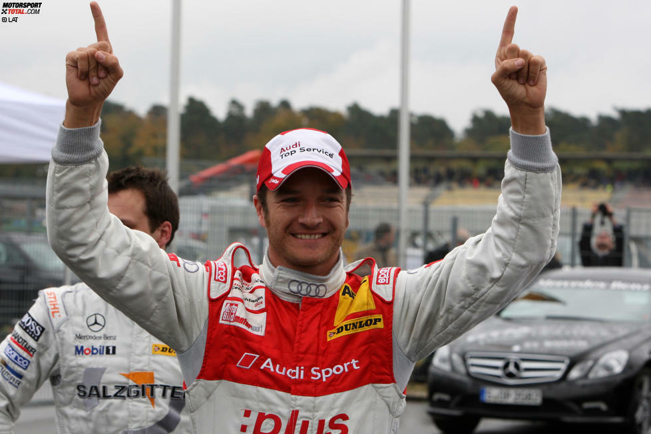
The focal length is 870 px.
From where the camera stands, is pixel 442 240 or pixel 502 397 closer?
pixel 502 397

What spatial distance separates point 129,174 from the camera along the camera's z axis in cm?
316

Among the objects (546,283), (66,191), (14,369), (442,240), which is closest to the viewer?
(66,191)

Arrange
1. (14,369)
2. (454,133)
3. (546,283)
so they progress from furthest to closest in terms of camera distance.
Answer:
(454,133)
(546,283)
(14,369)

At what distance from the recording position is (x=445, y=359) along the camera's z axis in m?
7.67

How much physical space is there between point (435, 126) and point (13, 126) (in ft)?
191

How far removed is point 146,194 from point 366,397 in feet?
4.15

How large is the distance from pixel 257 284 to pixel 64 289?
99 cm

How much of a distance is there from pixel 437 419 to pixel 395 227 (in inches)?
150

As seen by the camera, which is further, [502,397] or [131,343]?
[502,397]

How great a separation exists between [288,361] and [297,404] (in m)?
0.11

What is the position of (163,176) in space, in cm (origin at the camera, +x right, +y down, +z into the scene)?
(-62, -16, 331)

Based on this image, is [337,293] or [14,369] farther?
[14,369]

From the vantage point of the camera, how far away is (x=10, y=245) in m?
10.0

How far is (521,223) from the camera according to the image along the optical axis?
2113mm

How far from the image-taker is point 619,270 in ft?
29.5

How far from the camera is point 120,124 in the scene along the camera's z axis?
4456cm

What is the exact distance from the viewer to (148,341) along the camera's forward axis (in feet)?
9.61

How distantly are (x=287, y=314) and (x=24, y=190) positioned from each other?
15.9m

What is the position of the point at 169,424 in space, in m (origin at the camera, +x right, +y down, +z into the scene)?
(-0.52, 0.69, 2.88)

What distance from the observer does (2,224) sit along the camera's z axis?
11.0 m

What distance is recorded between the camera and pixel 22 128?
6809 millimetres

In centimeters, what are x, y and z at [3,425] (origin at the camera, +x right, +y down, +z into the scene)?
(-104, 67, 280)
